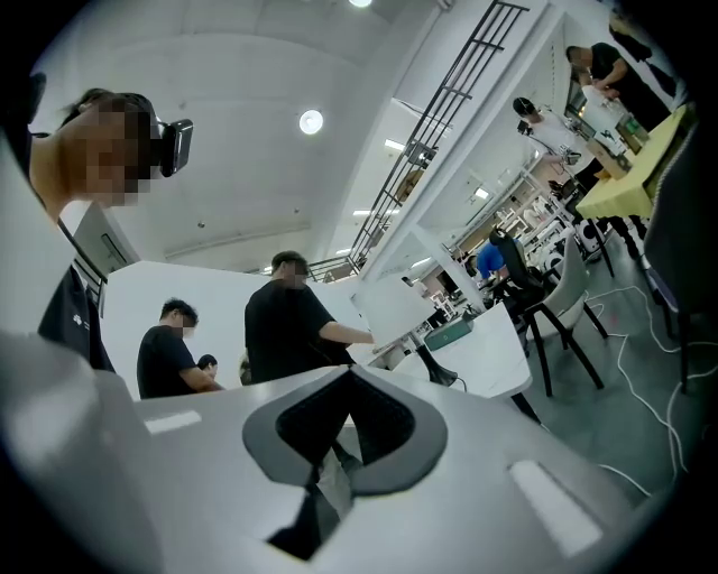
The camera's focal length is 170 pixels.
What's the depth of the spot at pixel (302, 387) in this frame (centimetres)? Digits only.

7.5

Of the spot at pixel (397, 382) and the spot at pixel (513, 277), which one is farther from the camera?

spot at pixel (513, 277)

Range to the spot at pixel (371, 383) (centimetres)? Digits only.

8.2

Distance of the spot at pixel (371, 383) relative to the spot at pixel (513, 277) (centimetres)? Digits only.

215.4

